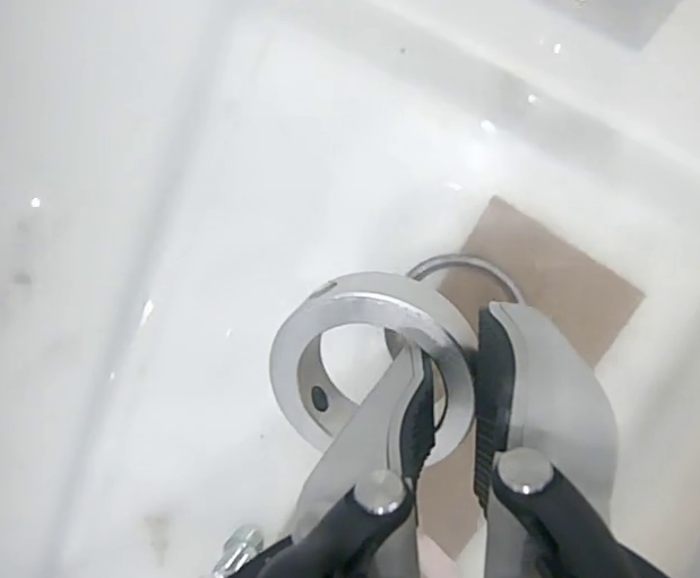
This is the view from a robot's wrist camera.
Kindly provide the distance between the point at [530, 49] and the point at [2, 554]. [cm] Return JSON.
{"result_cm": 26.9}

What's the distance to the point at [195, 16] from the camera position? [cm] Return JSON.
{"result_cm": 17.2}

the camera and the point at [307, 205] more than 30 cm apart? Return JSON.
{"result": false}

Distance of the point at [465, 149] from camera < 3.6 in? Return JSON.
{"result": false}

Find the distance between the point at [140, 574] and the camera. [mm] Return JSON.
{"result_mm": 219}

